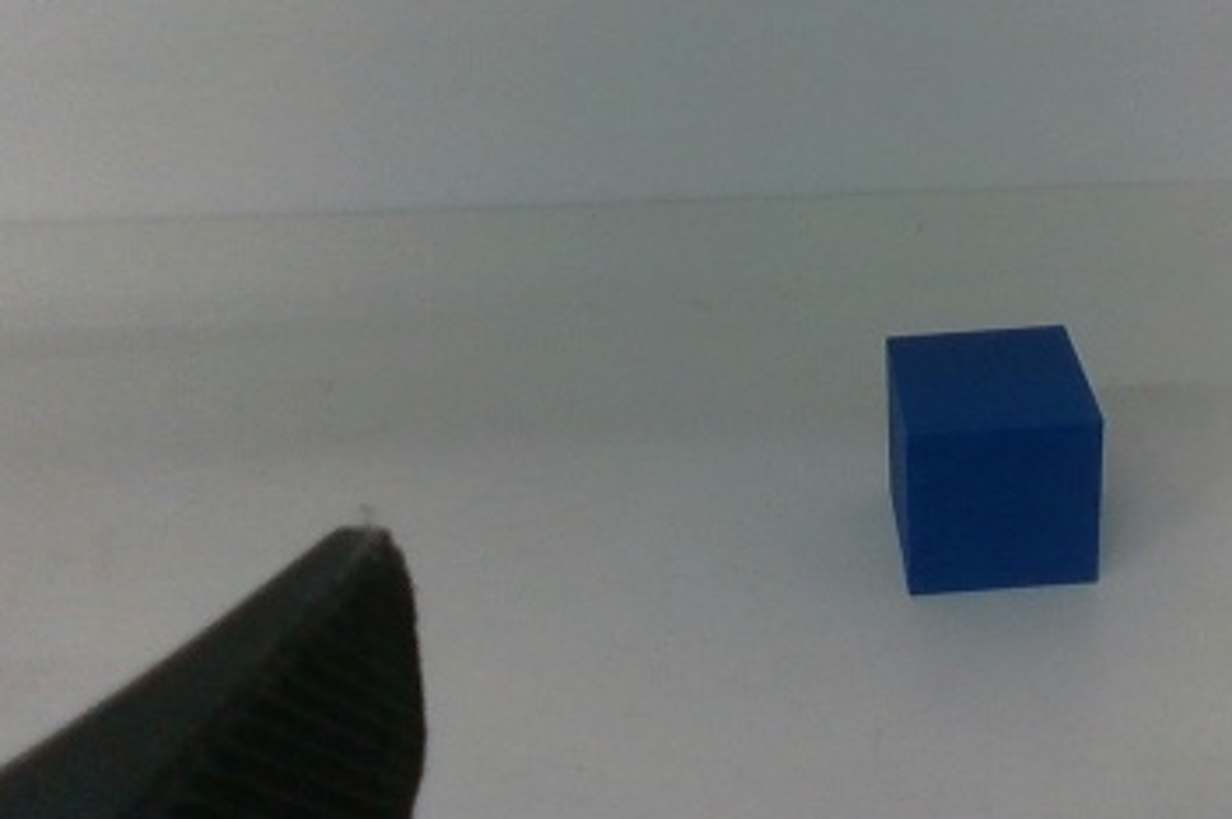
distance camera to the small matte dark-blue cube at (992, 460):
39.5cm
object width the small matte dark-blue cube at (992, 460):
5.4cm
